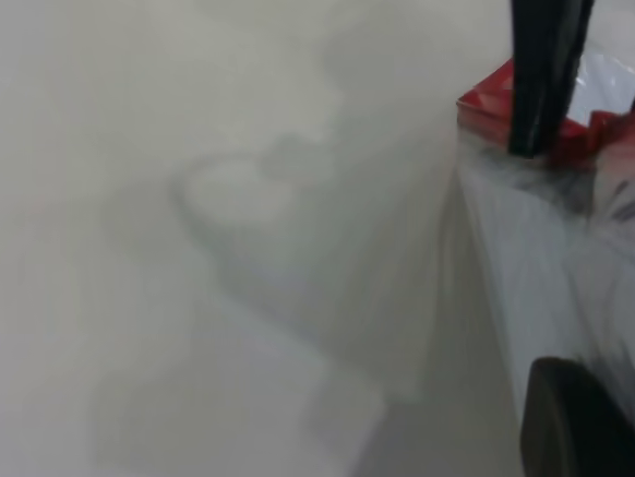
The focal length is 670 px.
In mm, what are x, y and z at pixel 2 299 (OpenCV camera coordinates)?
(-120, 23, 259)

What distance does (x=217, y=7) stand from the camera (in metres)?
0.35

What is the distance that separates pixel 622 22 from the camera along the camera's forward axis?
1.207 feet

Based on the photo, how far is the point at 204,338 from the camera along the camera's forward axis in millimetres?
255

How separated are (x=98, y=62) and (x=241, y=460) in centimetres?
20.4

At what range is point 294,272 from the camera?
0.897ft

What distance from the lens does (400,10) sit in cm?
36.0

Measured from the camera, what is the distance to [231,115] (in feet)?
1.04

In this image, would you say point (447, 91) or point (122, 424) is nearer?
point (122, 424)

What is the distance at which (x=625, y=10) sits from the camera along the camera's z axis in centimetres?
37.3

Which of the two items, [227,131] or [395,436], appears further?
[227,131]

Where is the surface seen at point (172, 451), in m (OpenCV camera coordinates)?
(-0.050, 0.074, 0.232)

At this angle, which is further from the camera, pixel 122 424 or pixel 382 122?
pixel 382 122

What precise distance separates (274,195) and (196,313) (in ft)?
0.21

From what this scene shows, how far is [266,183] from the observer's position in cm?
29.6

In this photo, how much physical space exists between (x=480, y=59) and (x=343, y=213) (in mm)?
121

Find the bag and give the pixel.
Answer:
(552, 269)

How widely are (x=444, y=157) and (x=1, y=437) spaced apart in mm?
213
